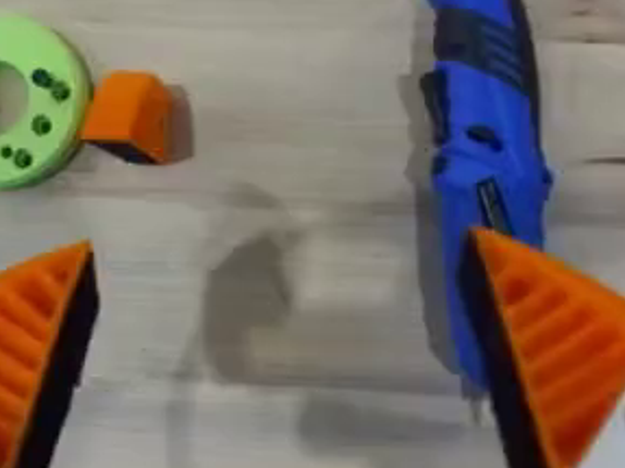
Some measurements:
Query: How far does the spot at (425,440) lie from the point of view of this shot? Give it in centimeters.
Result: 40.4 cm.
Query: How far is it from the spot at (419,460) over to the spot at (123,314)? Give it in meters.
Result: 0.166 m.
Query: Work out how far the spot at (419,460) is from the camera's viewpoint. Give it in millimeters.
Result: 404 mm.
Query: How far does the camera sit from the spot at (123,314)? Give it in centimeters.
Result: 40.3 cm.
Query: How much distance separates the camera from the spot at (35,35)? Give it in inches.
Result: 15.2 in.
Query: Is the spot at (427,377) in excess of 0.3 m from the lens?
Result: Yes.
